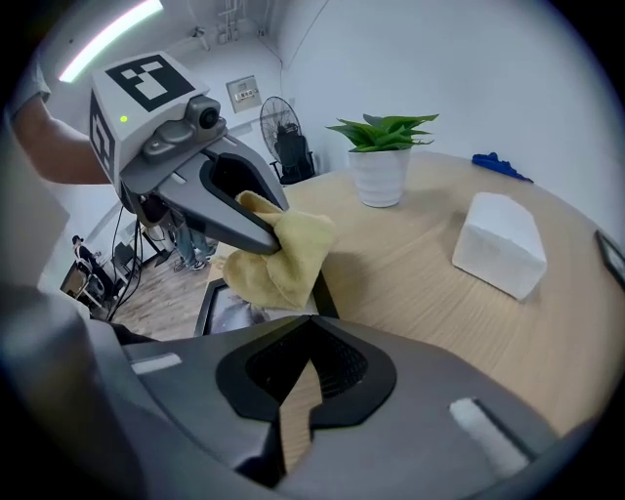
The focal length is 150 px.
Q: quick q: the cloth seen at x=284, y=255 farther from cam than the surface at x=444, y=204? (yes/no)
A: no
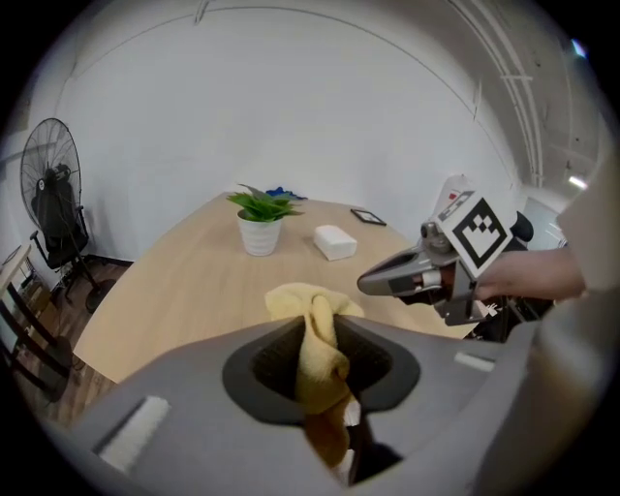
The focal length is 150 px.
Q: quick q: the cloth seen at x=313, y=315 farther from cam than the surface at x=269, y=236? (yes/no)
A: no
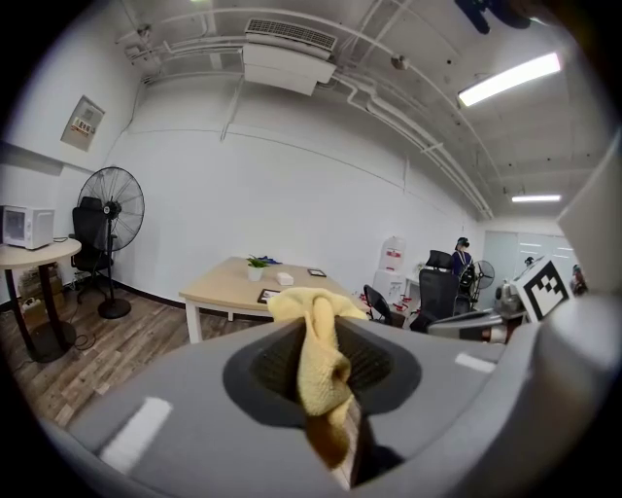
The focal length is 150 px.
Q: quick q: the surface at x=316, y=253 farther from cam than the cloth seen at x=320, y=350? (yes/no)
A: yes
